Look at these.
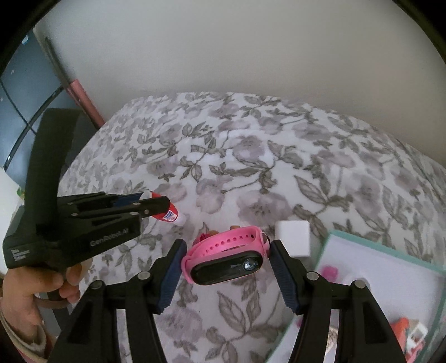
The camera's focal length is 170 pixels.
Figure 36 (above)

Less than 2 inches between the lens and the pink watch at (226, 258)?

No.

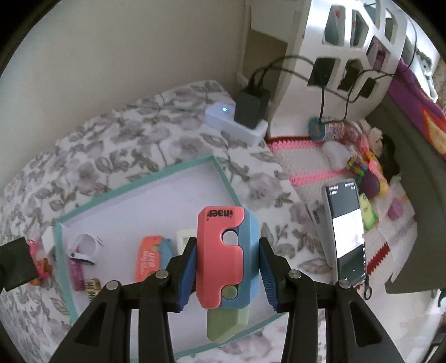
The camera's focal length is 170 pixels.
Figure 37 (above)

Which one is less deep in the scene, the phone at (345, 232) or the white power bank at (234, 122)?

The phone is the nearer one.

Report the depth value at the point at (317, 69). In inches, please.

I'd say 8.8 inches.

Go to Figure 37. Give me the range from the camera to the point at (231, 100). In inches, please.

Somewhere near 14.3 inches.

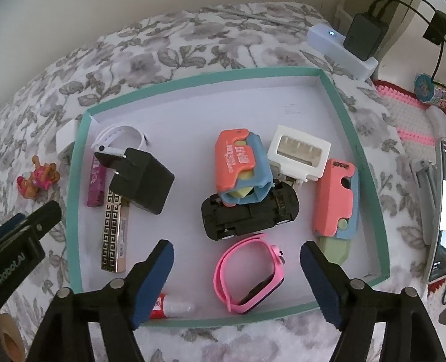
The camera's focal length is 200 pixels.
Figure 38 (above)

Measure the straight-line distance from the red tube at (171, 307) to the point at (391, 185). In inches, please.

Around 10.1 inches, point to point.

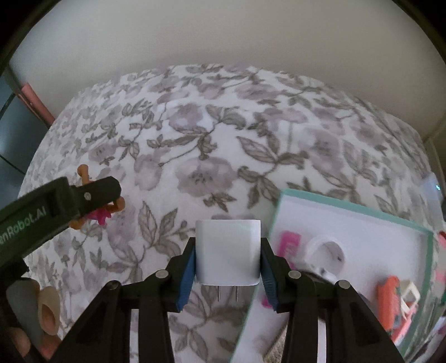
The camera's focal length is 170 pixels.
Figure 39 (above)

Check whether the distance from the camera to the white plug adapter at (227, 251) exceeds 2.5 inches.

Yes.

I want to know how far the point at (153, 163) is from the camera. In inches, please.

That's 9.0 inches.

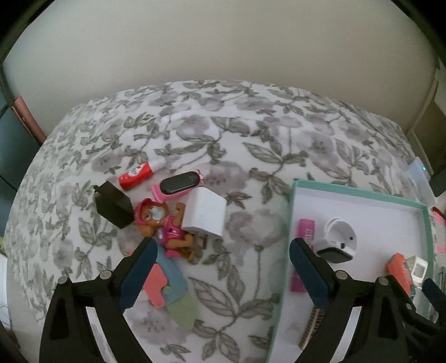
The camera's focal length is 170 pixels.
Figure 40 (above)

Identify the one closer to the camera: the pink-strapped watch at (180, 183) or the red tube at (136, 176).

The pink-strapped watch is nearer the lens.

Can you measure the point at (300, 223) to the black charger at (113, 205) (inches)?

~8.4 inches

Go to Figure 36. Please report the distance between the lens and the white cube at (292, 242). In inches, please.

7.1 inches.

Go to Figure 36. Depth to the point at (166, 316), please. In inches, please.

About 7.4 inches.

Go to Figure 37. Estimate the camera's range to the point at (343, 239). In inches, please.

Its depth is about 7.5 inches.

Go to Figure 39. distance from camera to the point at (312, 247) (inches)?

Depth: 5.5 inches.

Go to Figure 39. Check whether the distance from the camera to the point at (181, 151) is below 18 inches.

Yes.

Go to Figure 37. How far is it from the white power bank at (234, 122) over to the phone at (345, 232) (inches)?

~9.9 inches

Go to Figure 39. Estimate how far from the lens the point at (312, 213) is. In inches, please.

It's roughly 7.0 inches from the lens.

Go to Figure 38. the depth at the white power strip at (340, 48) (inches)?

Approximately 8.4 inches.

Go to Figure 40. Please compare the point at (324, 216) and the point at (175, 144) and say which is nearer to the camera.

The point at (324, 216) is in front.

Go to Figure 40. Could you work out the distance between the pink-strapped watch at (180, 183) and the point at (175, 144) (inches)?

Just about 4.7 inches.

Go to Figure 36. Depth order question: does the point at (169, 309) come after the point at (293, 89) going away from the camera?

No.

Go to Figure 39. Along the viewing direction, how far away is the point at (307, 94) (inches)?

Depth: 10.0 inches.

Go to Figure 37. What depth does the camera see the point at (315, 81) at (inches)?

Roughly 9.3 inches from the viewpoint.

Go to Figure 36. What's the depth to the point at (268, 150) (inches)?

The camera is 10.7 inches from the point at (268, 150).

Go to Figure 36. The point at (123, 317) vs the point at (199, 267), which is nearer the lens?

It looks like the point at (199, 267) is nearer.

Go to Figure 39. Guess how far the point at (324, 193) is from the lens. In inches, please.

7.4 inches or so.

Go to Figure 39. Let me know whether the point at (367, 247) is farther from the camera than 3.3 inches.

Yes.

